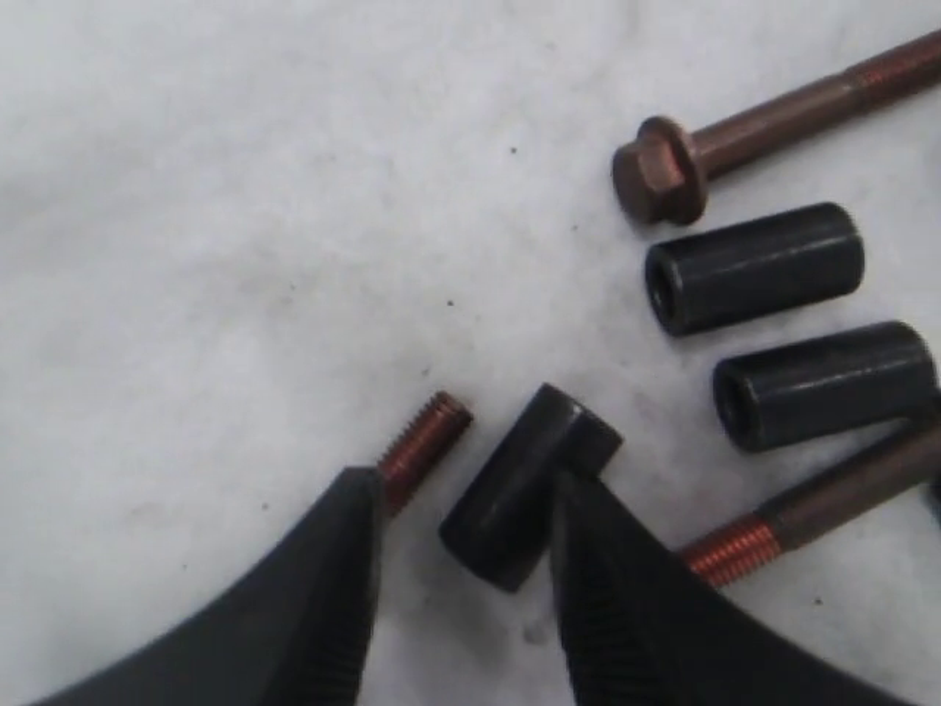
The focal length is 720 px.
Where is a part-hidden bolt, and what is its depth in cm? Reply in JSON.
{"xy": [838, 493], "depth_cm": 13.5}
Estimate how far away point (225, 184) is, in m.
0.14
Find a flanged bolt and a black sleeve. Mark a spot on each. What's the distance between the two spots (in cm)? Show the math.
Flanged bolt: pixel (766, 124), depth: about 13.6 cm
Black sleeve: pixel (524, 487), depth: about 12.8 cm
Difference across the image: about 8.1 cm
Depth difference = 13.6 - 12.8 = 0.8 cm
Straight-line distance = sqrt(difference across the image^2 + depth difference^2) = sqrt(8.1^2 + 0.8^2) = 8.1 cm
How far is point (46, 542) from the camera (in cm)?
13.3
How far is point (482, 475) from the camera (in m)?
0.13
